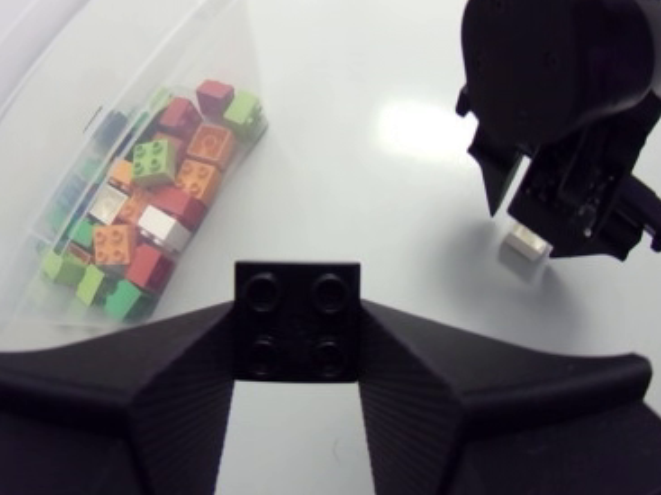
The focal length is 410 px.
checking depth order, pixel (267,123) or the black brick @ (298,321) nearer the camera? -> the black brick @ (298,321)
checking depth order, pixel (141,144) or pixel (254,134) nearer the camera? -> pixel (141,144)
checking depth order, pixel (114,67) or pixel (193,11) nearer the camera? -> pixel (193,11)
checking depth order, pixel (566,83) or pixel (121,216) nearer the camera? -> pixel (566,83)
